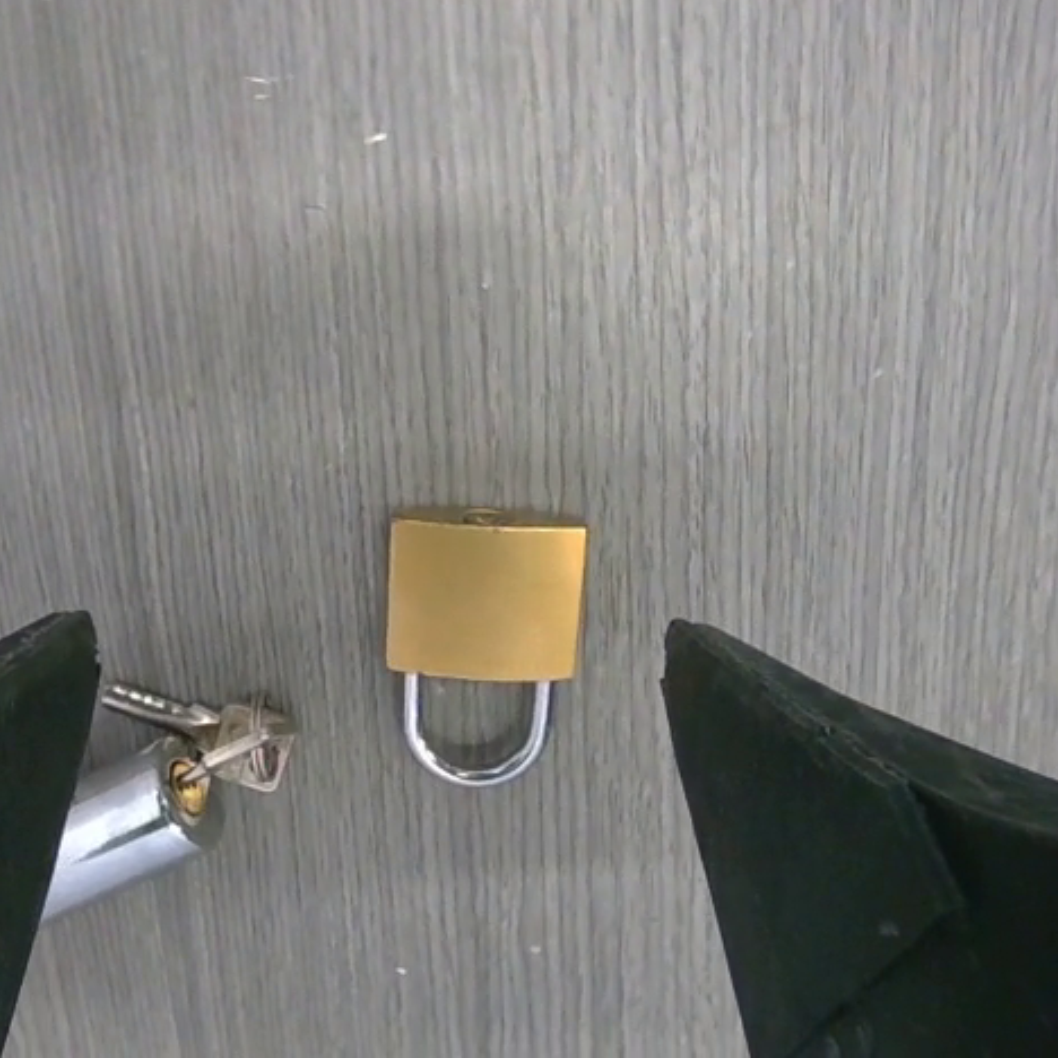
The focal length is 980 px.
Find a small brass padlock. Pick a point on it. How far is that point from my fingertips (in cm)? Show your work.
Where the fingertips would meet: at (374, 638), depth ≈ 14.9 cm
Small brass padlock: at (484, 566), depth ≈ 18.2 cm
Forward = object depth − fingertip depth = 18.2 − 14.9 = 3.3 cm
Right of the fingertips ≈ 2.0 cm
Down from the fingertips ≈ -0.9 cm
Straight-line distance = √(forward² + right² + down²) = √(3.3² + 2.0² + (-0.9)²) = 4.0 cm
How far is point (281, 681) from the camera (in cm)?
20.3
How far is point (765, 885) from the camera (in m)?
0.111
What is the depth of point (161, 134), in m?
0.179
